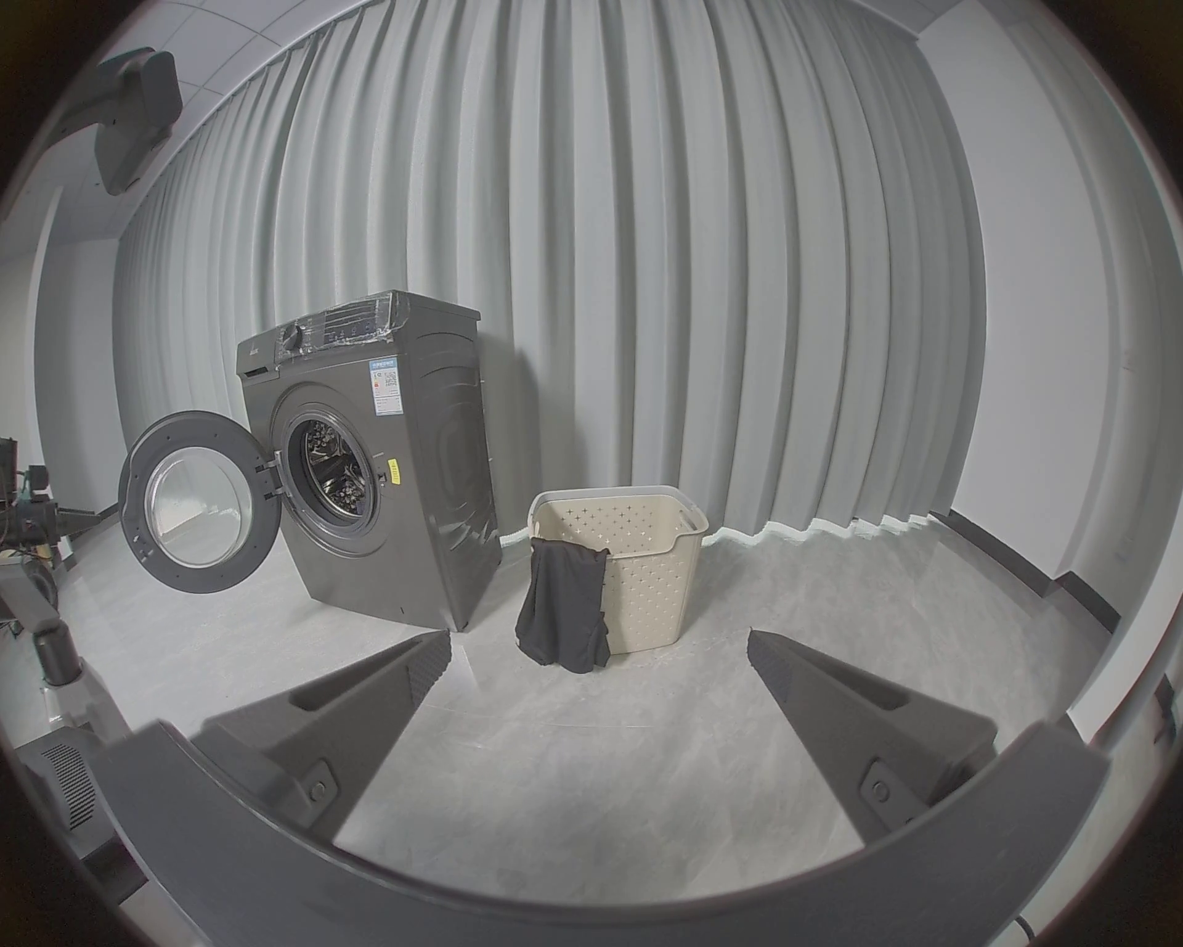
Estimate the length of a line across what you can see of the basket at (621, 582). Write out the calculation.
True size ≈ 42.6 cm
Opposite edges: (616, 487), (625, 652)
Size in the image = √((625 − 616)² + (652 − 487)²) = 165 px
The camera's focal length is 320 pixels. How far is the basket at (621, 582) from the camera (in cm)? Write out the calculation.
Depth = focal length × true size / size in the image = 320 × 42.6 / 165 = 82.6 cm
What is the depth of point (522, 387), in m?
1.106
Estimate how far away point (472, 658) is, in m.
0.718
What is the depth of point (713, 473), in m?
1.134
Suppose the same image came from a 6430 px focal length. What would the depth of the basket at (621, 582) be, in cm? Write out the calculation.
Depth = focal length × true size / size in the image = 6430 × 42.6 / 165 = 1660.1 cm
